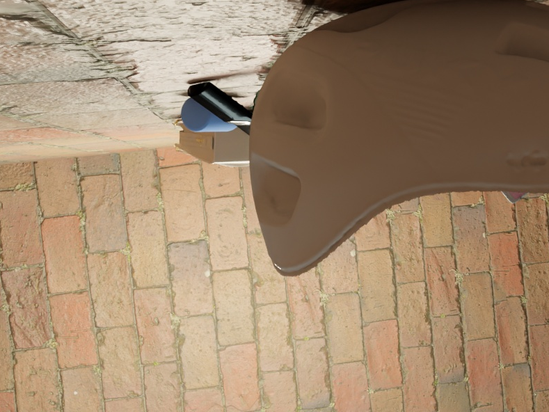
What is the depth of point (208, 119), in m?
0.884
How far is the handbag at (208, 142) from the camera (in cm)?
124.3
